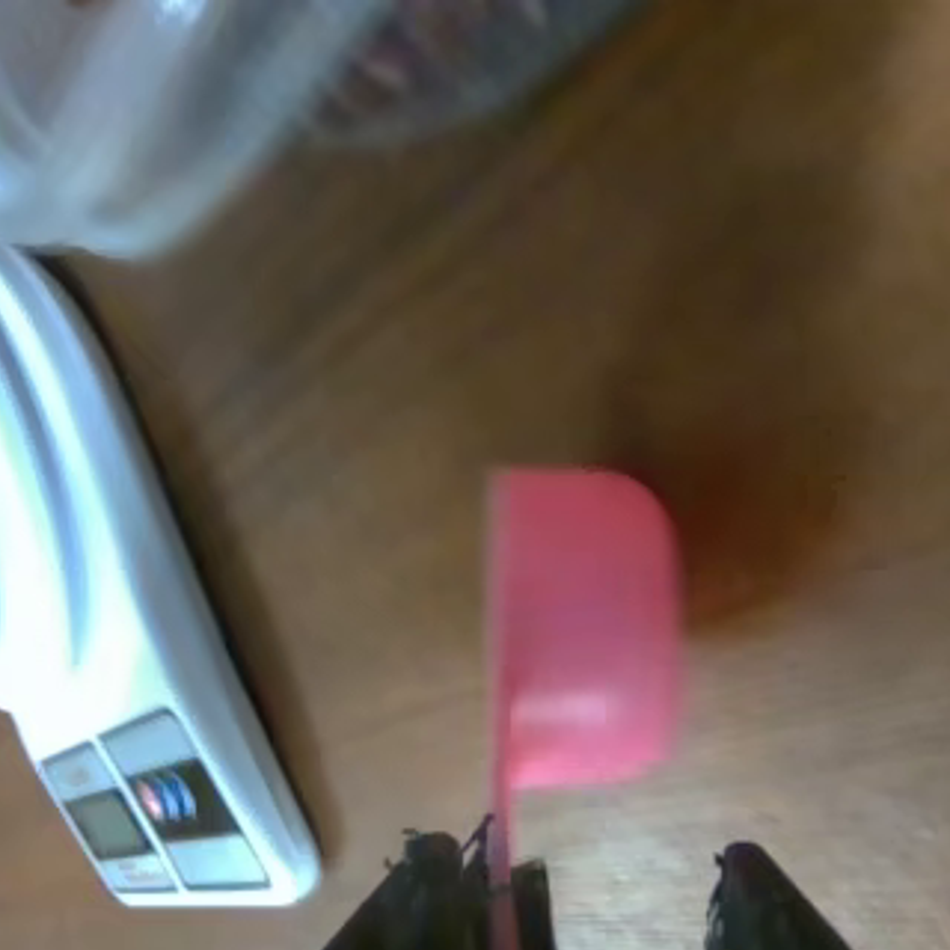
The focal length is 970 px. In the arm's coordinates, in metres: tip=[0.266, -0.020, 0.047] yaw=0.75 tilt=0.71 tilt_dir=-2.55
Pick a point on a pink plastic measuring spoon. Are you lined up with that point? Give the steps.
Pink plastic measuring spoon: pixel (583, 550)
Spot straight below the gripper: (866, 676)
Offset right in the image ≈ -0.028 m
Offset up in the image ≈ 0.020 m
Image right, in the arm's axes = (cos(yaw), sin(yaw)) = (cos(0.75), sin(0.75)) = (0.732, 0.682)
Image up, in the arm's axes = (-sin(yaw), cos(yaw)) = (-0.682, 0.732)
Move = offset right × image right + offset up × image up = -0.028 × (0.732, 0.682) + 0.020 × (-0.682, 0.732) = (-0.034, -0.004) m
New position = tip + move = (0.266, -0.020) + (-0.034, -0.004) = (0.232, -0.024) m
Distance to move = √((-0.034)² + (-0.004)²) = 0.034 m
Lined up (within 0.02 m)? 0.034 ≥ 0.02, so no
